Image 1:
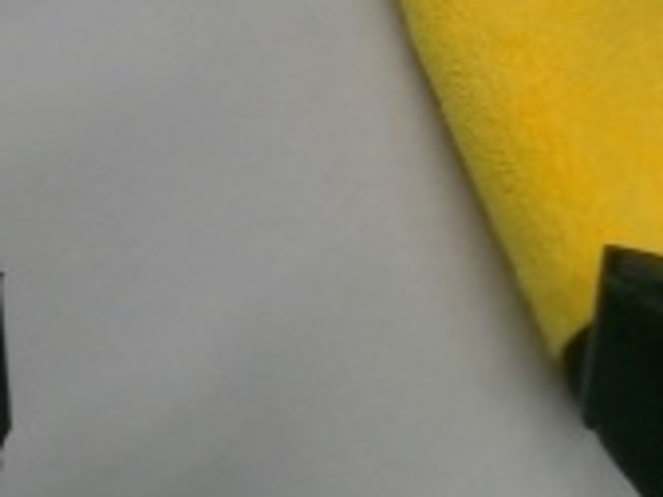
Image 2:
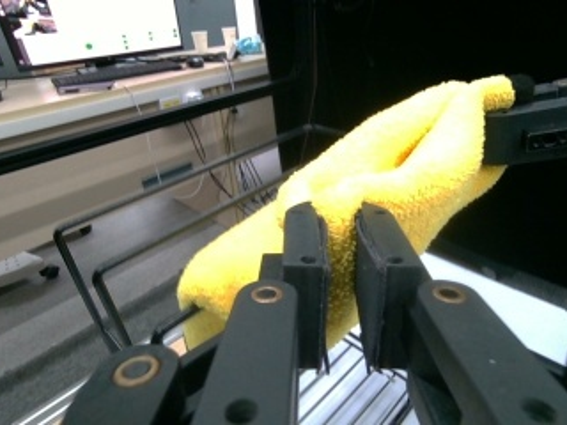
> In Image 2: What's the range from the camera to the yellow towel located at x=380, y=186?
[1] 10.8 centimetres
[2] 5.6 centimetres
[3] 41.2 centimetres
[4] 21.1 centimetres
1
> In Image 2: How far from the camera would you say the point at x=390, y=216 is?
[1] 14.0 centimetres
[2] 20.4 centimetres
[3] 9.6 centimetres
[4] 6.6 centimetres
3
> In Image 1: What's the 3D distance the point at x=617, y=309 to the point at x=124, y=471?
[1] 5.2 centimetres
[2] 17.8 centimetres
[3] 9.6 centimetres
3
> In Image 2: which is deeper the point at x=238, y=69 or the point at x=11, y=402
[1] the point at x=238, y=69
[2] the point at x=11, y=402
1
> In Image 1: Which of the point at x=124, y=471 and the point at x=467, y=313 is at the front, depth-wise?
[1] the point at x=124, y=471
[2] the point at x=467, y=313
1
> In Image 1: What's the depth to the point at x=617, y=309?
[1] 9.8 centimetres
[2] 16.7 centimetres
1
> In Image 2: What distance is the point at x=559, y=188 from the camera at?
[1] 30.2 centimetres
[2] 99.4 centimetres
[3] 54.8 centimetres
2
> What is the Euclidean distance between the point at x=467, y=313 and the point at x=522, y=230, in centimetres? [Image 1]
2.2 centimetres.
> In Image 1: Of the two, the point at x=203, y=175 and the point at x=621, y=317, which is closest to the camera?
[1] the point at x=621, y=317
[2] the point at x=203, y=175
1
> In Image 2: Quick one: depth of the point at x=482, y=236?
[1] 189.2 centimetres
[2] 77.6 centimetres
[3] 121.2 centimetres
3
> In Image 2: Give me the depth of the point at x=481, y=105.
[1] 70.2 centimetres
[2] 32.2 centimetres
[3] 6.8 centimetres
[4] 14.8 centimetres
4
